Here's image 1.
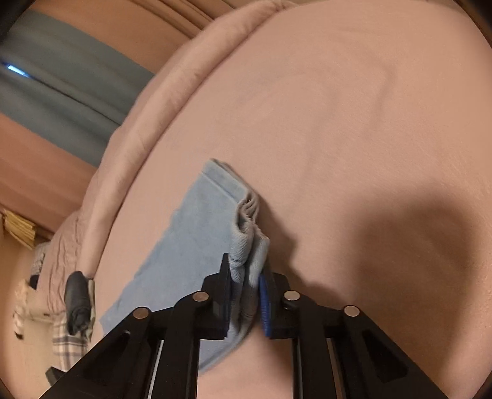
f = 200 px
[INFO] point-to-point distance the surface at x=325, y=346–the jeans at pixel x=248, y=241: 6.8 centimeters
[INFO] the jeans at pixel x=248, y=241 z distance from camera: 10.7 centimeters
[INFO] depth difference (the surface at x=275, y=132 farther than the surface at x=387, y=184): 8.2 centimeters
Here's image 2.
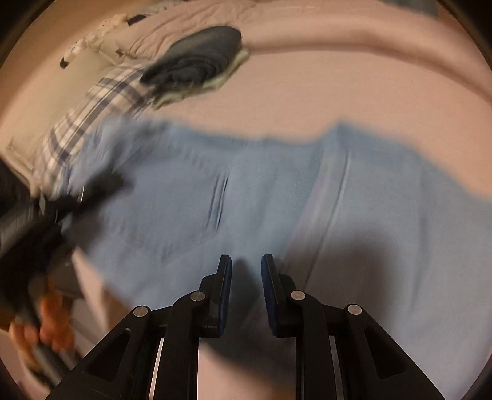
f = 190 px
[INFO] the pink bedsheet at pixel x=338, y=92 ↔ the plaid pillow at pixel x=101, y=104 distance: 56.4 centimeters
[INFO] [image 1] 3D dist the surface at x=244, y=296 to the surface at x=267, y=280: 2.6 centimeters
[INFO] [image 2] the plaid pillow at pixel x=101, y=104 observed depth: 35.0 centimeters
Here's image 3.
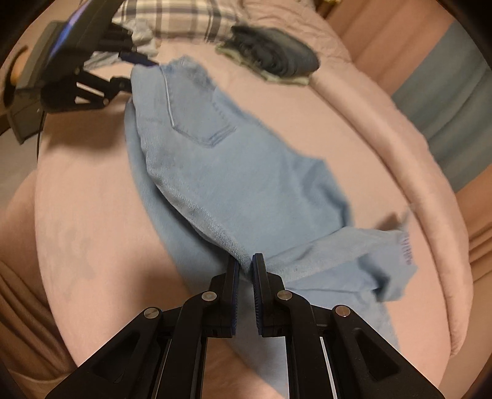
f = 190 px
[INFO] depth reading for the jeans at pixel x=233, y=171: 16.5 centimeters
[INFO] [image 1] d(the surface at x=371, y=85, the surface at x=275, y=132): 10.7 centimeters
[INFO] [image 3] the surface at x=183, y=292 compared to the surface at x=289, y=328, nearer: the surface at x=289, y=328
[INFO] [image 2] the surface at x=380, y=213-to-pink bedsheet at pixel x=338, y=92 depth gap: 8.0 centimeters
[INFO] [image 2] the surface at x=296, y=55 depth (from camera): 29.2 centimeters
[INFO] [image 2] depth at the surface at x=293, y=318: 6.8 centimeters
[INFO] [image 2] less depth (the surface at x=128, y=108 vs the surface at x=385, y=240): the surface at x=385, y=240
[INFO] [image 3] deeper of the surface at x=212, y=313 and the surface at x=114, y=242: the surface at x=114, y=242
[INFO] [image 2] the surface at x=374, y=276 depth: 10.4 centimeters
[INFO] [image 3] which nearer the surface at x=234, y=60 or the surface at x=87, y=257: the surface at x=87, y=257
